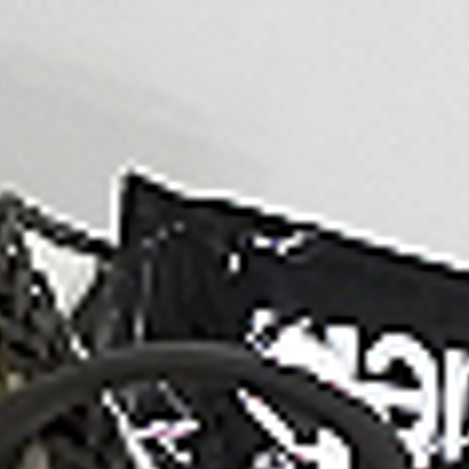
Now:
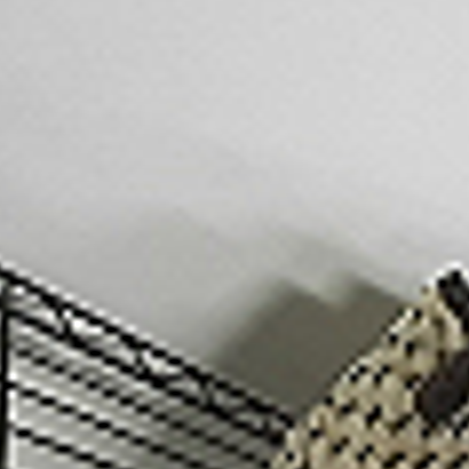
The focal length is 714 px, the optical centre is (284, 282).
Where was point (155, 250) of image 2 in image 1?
out of view
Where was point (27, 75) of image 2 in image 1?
out of view
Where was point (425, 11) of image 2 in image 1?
out of view
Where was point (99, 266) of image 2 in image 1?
out of view
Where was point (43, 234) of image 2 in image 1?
out of view
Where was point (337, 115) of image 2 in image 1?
out of view
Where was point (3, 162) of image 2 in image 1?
out of view
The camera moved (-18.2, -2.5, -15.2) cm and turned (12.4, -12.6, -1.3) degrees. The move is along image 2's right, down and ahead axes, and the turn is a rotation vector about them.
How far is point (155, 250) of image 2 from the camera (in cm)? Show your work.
In image 1: out of view, so can't triangulate
Estimated depth ~ 52.5 cm
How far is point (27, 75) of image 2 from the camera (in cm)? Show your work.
In image 1: out of view, so can't triangulate
Estimated depth ~ 43.9 cm
